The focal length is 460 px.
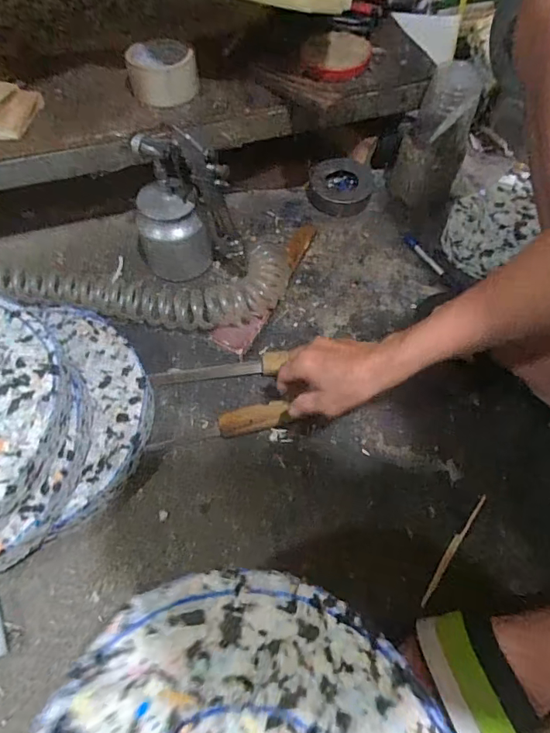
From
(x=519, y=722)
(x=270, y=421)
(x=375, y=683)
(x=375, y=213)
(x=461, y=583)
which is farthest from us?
(x=375, y=213)

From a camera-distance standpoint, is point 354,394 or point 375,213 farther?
point 375,213

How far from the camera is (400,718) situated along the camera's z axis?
12.18 inches

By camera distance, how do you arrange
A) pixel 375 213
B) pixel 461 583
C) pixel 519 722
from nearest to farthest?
pixel 519 722
pixel 461 583
pixel 375 213

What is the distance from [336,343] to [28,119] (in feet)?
1.674

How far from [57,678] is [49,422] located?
10.06 inches

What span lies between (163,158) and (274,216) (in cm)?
25.6

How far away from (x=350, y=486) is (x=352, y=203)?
46.5 cm

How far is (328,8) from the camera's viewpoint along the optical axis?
526 mm

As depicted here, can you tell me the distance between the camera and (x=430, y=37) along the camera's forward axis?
2.602 ft

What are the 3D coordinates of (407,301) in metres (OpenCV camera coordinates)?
(0.201, -0.099, 0.692)

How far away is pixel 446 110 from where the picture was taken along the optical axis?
66.1 cm

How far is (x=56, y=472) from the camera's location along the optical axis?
484 mm

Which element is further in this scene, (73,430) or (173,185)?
(173,185)

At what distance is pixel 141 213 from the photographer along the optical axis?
0.620 metres

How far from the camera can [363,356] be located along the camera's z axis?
43.2 centimetres

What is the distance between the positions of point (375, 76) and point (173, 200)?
13.52 inches

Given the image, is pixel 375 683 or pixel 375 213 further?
pixel 375 213

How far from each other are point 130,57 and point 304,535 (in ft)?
2.168

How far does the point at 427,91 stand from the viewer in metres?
0.658

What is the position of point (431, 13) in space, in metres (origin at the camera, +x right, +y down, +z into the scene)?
(0.272, -0.616, 0.800)

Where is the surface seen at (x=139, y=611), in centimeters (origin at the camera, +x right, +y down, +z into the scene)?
(-10.7, 19.3, 36.0)

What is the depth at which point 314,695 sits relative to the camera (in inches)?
12.69
